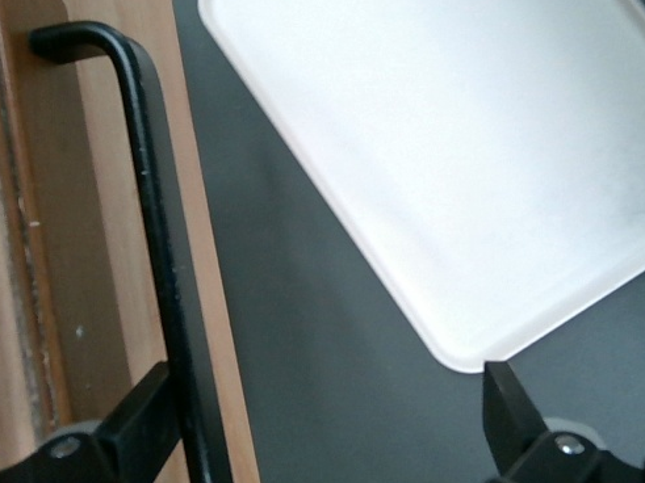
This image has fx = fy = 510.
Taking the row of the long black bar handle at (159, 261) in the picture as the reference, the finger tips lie below it.
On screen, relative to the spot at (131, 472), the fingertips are higher.
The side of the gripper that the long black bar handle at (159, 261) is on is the left.
